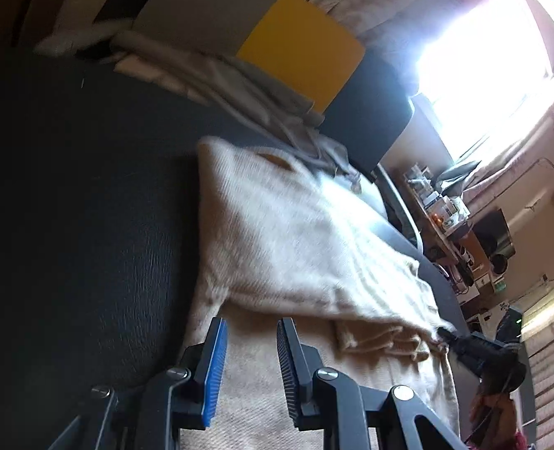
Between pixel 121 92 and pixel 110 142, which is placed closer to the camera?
pixel 110 142

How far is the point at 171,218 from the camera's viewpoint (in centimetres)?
18.1

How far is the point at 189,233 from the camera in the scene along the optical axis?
18.4 cm

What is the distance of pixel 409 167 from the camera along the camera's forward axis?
4.586 feet

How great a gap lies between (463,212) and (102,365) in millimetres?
1811

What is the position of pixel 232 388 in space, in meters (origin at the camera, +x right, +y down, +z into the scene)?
(-0.023, 0.092, 0.120)

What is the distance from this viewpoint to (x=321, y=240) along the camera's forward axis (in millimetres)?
225

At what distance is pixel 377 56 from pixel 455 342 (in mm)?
941

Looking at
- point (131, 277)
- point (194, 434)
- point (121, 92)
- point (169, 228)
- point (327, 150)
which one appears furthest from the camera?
point (327, 150)

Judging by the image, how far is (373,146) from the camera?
97.4cm

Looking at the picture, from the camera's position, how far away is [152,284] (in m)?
0.141

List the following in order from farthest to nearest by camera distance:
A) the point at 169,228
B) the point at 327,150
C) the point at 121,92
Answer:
the point at 327,150 > the point at 121,92 > the point at 169,228

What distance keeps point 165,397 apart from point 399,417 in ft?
0.227

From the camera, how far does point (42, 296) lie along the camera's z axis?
0.090 metres

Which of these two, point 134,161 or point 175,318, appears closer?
point 175,318

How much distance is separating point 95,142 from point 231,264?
16.6 cm

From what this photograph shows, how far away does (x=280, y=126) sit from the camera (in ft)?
2.158

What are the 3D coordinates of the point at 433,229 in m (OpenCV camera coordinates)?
(0.855, 0.002, 1.199)

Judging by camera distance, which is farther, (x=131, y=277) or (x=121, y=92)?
(x=121, y=92)

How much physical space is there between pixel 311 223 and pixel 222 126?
19.6 cm

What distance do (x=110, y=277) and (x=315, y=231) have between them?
0.557 feet

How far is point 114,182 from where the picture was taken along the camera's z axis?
16.6 cm

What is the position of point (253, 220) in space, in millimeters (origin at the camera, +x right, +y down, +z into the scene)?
(-17, -3, 186)
